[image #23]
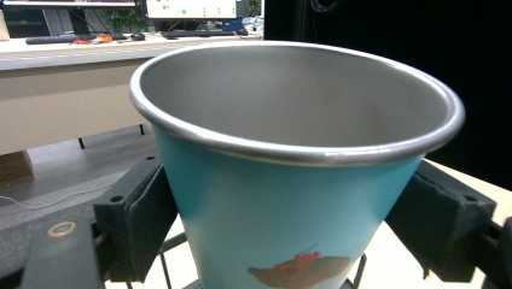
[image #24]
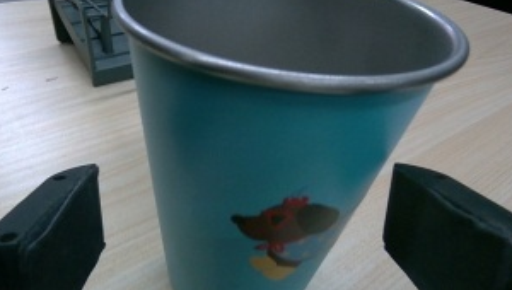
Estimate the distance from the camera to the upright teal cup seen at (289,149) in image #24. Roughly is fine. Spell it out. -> eight centimetres
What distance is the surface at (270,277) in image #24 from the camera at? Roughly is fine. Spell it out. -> eleven centimetres
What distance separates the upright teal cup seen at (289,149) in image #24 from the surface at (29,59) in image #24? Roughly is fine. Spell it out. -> thirty centimetres
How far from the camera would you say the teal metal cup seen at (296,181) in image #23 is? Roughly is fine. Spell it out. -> five centimetres
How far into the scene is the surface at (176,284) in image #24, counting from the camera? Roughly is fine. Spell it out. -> fourteen centimetres
